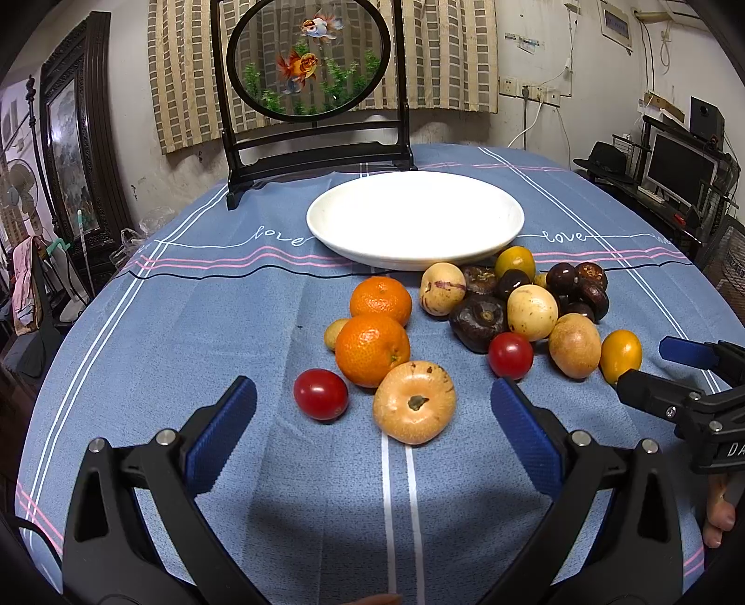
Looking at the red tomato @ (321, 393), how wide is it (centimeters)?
3
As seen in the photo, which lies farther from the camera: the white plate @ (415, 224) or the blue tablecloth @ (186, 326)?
white plate
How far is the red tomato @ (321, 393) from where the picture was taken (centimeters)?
15
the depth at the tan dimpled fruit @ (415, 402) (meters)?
0.14
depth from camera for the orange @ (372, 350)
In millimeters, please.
155
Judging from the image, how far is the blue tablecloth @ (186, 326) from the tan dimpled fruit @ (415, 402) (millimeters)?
213
